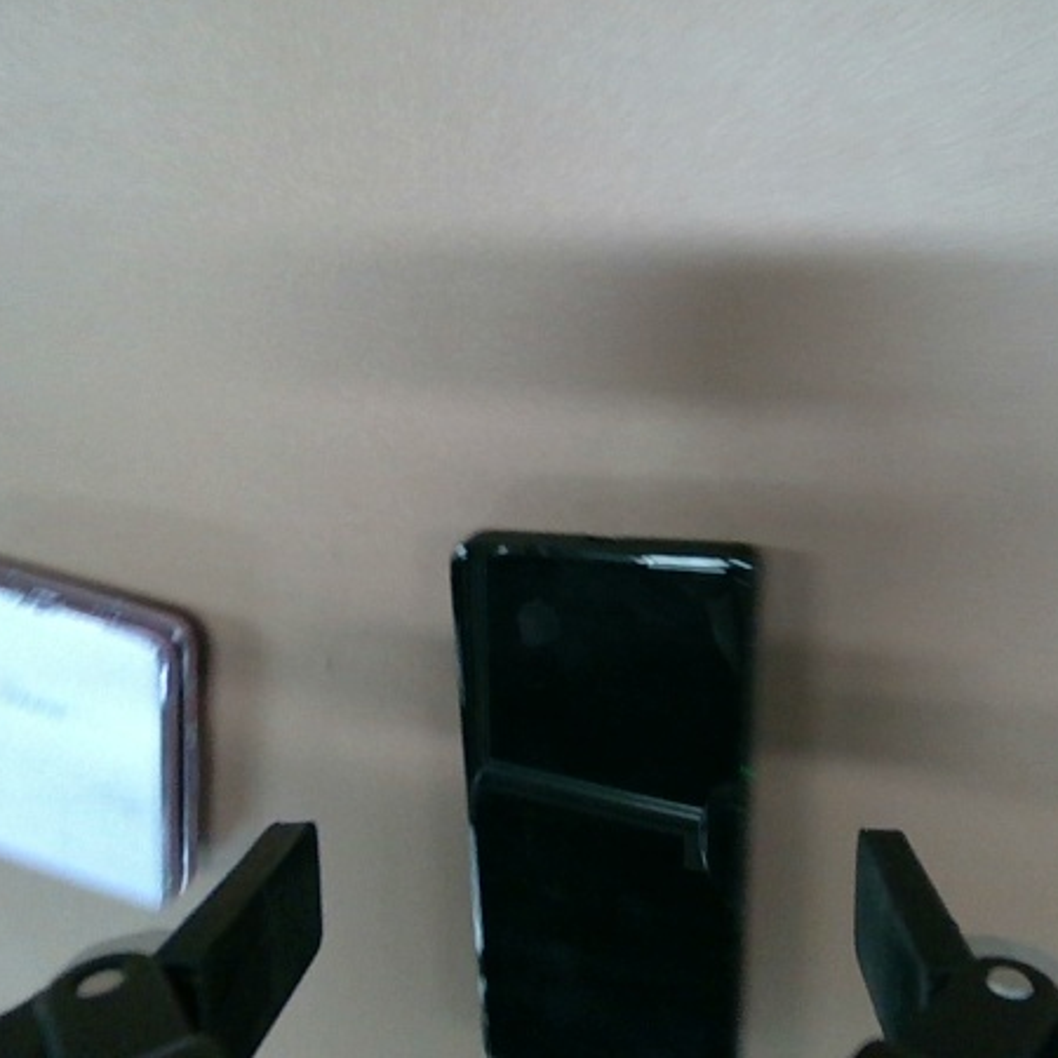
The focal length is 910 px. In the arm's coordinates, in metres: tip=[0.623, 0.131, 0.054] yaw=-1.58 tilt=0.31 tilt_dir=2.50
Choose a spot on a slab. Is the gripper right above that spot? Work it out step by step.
Slab: pixel (605, 755)
Spot straight below the gripper: (640, 705)
Offset right in the image ≈ -0.009 m
Offset up in the image ≈ -0.014 m
Image right, in the arm's axes = (cos(yaw), sin(yaw)) = (cos(-1.58), sin(-1.58)) = (-0.009, -1.000)
Image up, in the arm's axes = (-sin(yaw), cos(yaw)) = (1.000, -0.009)
Move = offset right × image right + offset up × image up = -0.009 × (-0.009, -1.000) + (-0.014) × (1.000, -0.009) = (-0.014, 0.009) m
Target = tip + move = (0.623, 0.131) + (-0.014, 0.009) = (0.609, 0.140) m
Distance to move = √((-0.014)² + 0.009²) = 0.017 m
Lined up (within 0.02 m)? 0.017 < 0.02, so yes
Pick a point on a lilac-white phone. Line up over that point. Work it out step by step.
Lilac-white phone: pixel (52, 755)
Spot straight below the gripper: (640, 705)
Offset right in the image ≈ -0.159 m
Offset up in the image ≈ -0.026 m
Image right, in the arm's axes = (cos(yaw), sin(yaw)) = (cos(-1.58), sin(-1.58)) = (-0.009, -1.000)
Image up, in the arm's axes = (-sin(yaw), cos(yaw)) = (1.000, -0.009)
Move = offset right × image right + offset up × image up = -0.159 × (-0.009, -1.000) + (-0.026) × (1.000, -0.009) = (-0.025, 0.159) m
Target = tip + move = (0.623, 0.131) + (-0.025, 0.159) = (0.598, 0.290) m
Distance to move = √((-0.025)² + 0.159²) = 0.161 m
Lined up before moving (within 0.02 m)? 0.161 ≥ 0.02, so no
